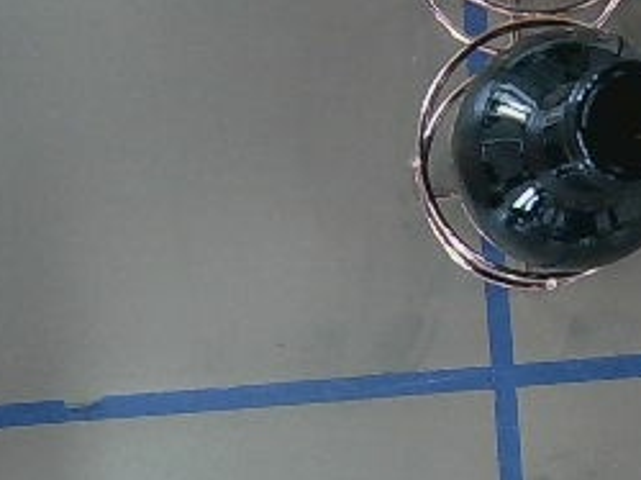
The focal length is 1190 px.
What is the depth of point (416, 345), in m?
0.52
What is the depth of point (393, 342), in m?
0.52
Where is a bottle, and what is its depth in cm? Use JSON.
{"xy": [573, 129], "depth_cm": 25.9}
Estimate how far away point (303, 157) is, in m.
0.51
